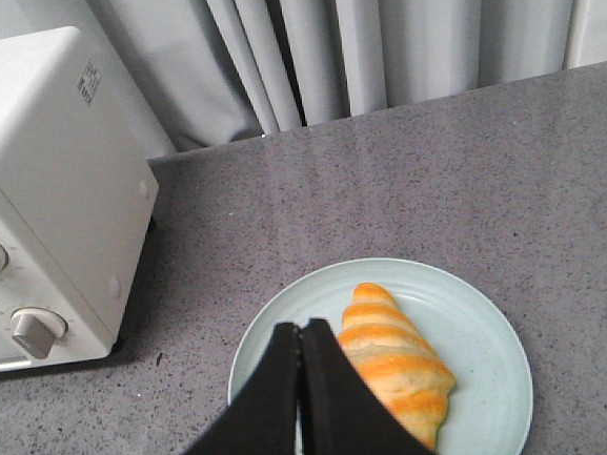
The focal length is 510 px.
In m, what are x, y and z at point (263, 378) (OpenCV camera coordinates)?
(-0.007, 0.025, 0.087)

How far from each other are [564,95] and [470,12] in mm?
139

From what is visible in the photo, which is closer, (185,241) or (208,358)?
(208,358)

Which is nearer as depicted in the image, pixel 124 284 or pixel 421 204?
pixel 124 284

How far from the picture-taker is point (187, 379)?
16.04 inches

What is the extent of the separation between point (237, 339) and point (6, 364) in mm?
176

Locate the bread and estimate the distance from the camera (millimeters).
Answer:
(396, 359), 324 millimeters

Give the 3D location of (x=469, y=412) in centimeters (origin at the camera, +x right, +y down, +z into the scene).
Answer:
(10.9, 12.2, 34.2)

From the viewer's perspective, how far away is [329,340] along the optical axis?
0.330 ft

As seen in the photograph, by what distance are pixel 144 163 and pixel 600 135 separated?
45.3cm

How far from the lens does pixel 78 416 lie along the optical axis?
1.321 feet

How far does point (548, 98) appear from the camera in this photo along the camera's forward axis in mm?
574

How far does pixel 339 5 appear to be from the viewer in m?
0.56

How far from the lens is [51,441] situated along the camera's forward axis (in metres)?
0.39

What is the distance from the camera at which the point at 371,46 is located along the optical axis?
586 millimetres

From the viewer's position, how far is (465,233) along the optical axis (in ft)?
1.50

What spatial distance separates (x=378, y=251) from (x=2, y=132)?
29.9 cm

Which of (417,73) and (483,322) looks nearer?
(483,322)

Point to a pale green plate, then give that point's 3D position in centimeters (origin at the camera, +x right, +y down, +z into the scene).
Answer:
[483,397], at (12.0, 11.3, 34.6)
